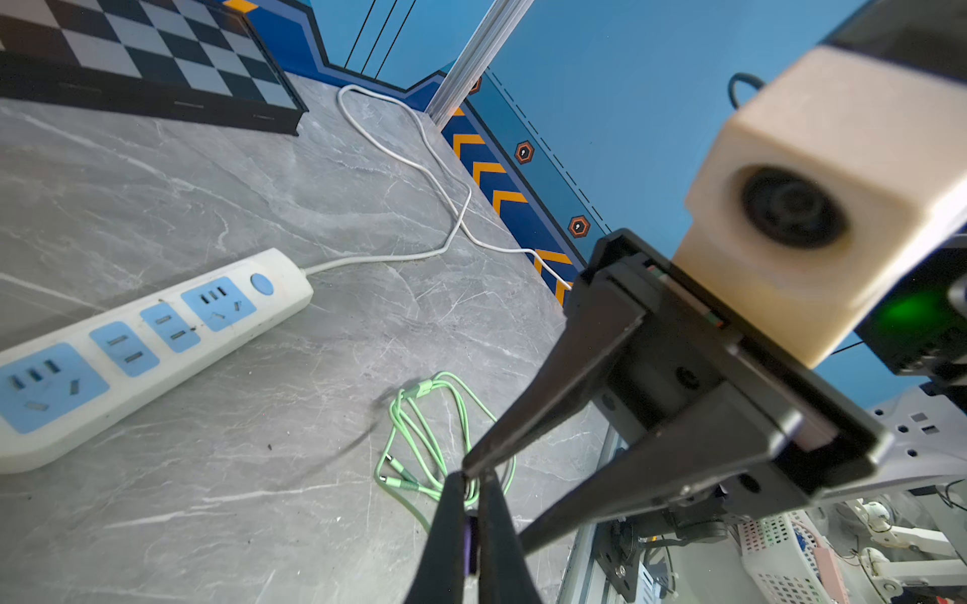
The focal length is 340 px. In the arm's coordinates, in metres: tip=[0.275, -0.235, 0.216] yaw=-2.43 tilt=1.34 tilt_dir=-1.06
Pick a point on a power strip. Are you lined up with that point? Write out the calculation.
Power strip: pixel (82, 376)
Going straight down, the gripper lands at: (255, 585)
Error right in the image: about -0.126 m
Error up in the image: about 0.068 m
Image right, in the arm's axes = (cos(yaw), sin(yaw)) = (cos(-2.43), sin(-2.43)) = (-0.757, -0.653)
Image up, in the arm's axes = (-sin(yaw), cos(yaw)) = (0.653, -0.757)
Move = error right * image right + error up * image up = -0.126 * (-0.757, -0.653) + 0.068 * (0.653, -0.757) = (0.140, 0.031) m
New position = tip + move = (0.275, -0.235) + (0.140, 0.031) = (0.415, -0.204) m
Distance to move = sqrt(0.140^2 + 0.031^2) = 0.143 m
Lined up (within 0.02 m)? 0.143 >= 0.02, so no
